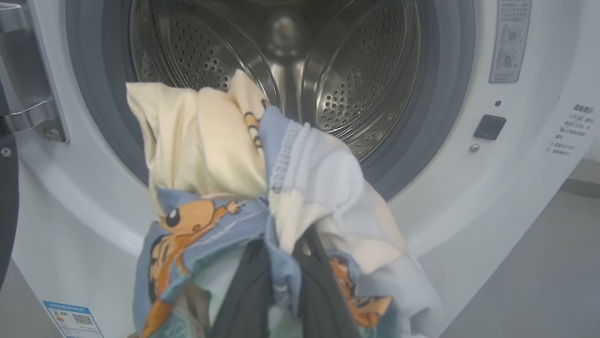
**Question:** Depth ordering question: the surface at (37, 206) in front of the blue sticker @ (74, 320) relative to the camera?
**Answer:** Yes.

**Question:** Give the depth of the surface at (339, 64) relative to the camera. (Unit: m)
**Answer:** 0.543m.

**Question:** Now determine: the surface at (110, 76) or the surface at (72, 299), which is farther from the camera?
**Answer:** The surface at (72, 299).

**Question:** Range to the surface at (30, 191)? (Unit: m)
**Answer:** 0.265m.

